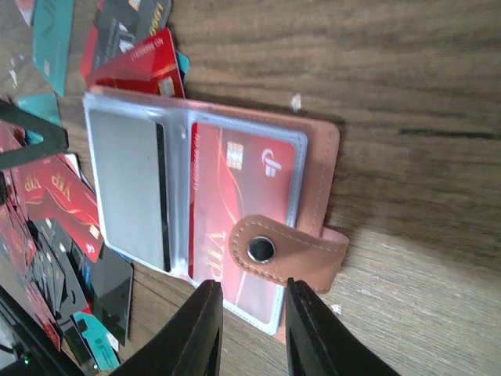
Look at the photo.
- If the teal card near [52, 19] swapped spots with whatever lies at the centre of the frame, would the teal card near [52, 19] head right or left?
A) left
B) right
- B) right
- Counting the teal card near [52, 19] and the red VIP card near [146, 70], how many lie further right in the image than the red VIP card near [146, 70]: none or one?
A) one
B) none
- B) none
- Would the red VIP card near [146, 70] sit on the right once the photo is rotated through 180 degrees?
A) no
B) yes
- B) yes
